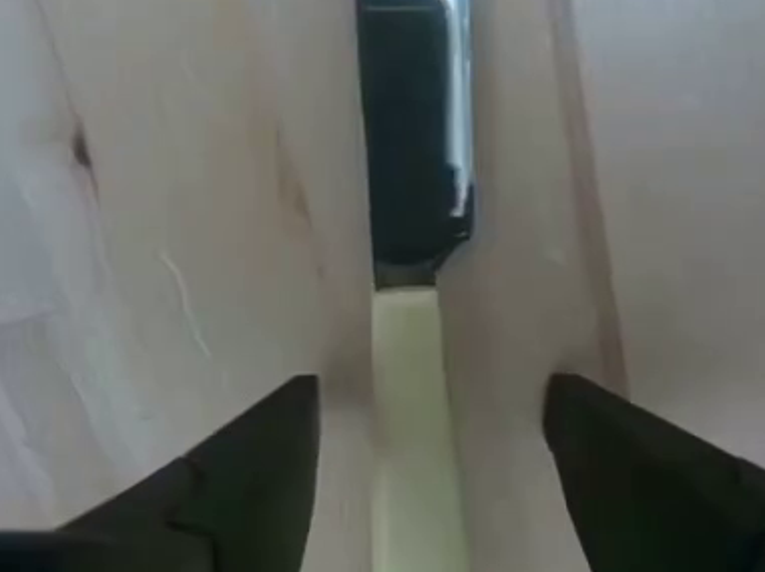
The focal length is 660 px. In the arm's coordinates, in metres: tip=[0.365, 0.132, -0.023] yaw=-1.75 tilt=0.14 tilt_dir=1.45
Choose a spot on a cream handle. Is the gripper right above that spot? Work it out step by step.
Cream handle: at (420, 542)
Spot straight below the gripper: (442, 397)
Offset right in the image ~ -0.002 m
Offset up in the image ~ -0.016 m
Image right, in the arm's axes = (cos(yaw), sin(yaw)) = (cos(-1.75), sin(-1.75)) = (-0.178, -0.984)
Image up, in the arm's axes = (-sin(yaw), cos(yaw)) = (0.984, -0.178)
Move = offset right * image right + offset up * image up = -0.002 * (-0.178, -0.984) + (-0.016) * (0.984, -0.178) = (-0.015, 0.005) m
Goal = tip + move = (0.365, 0.132) + (-0.015, 0.005) = (0.350, 0.137) m
Distance to move = sqrt((-0.015)**2 + 0.005**2) = 0.016 m
Lined up (within 0.02 m)? 0.016 < 0.02, so yes
